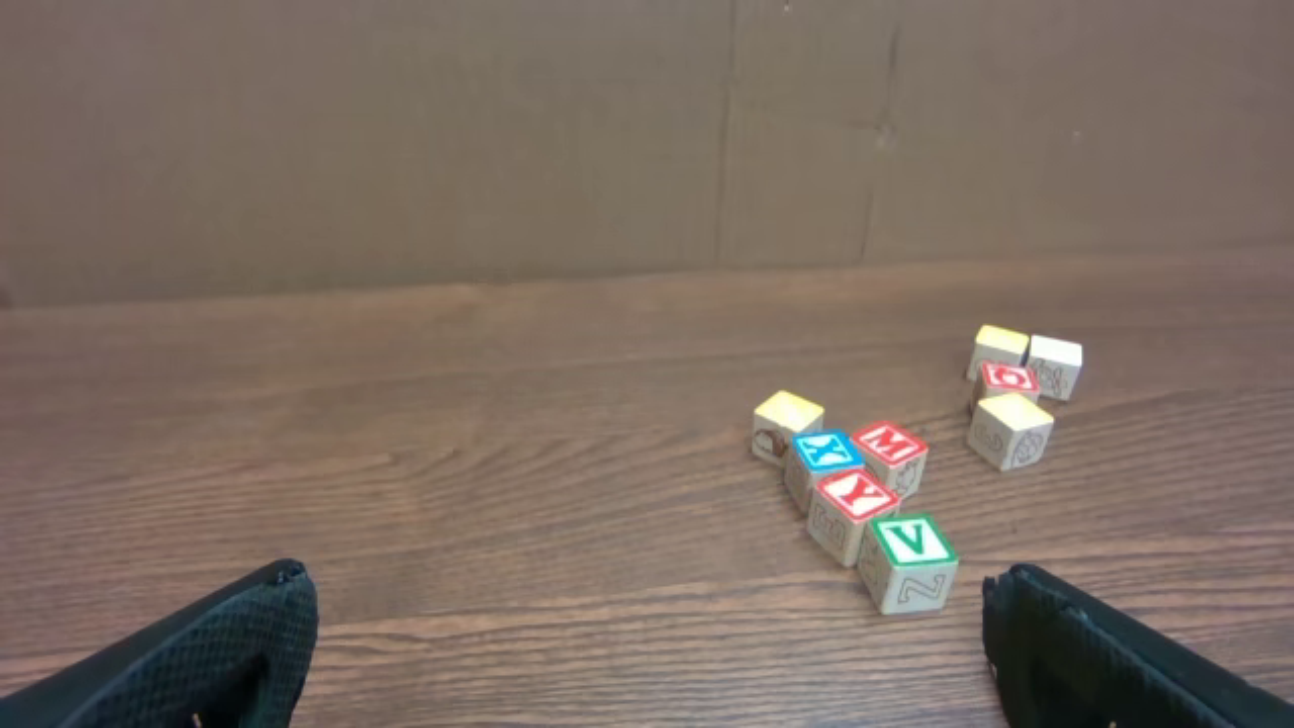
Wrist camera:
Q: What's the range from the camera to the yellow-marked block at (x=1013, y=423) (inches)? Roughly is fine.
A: From the lens, the yellow-marked block at (x=1013, y=423) is about 14 in away.
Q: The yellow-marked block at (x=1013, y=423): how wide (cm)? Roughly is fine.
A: To grasp the yellow-marked block at (x=1013, y=423), the gripper must open about 4 cm.
